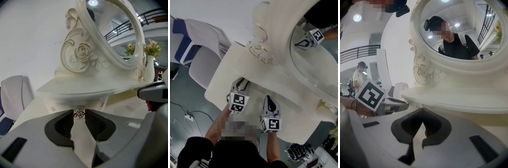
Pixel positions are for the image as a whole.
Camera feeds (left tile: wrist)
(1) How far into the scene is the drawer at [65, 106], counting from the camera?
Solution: 10.2 centimetres
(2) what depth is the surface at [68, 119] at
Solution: 7.9 centimetres
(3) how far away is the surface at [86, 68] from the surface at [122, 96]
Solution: 23.8 centimetres
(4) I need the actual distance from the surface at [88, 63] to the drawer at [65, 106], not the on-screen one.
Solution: 16.8 centimetres
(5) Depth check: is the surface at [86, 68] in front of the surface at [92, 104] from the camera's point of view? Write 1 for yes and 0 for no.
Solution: 0
